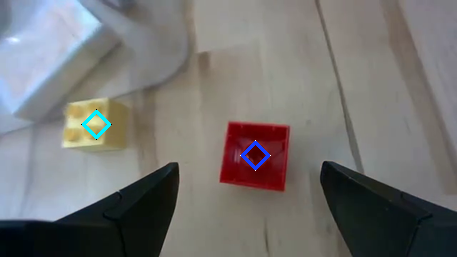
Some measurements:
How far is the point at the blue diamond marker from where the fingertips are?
0.4 inches

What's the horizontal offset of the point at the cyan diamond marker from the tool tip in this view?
3.8 inches left

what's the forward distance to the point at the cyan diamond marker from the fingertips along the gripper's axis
1.7 inches

